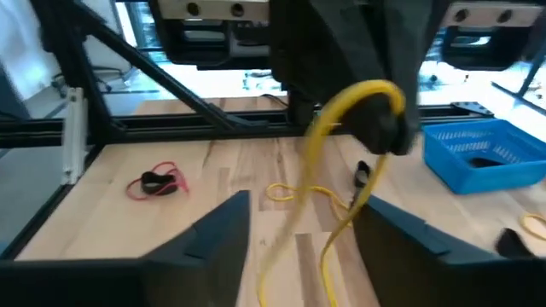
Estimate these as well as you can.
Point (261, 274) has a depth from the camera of 0.294 meters.
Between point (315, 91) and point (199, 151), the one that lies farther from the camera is point (199, 151).
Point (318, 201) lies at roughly 0.380 meters from the camera.
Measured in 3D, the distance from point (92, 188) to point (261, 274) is 0.289 meters.
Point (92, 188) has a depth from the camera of 0.404 meters.
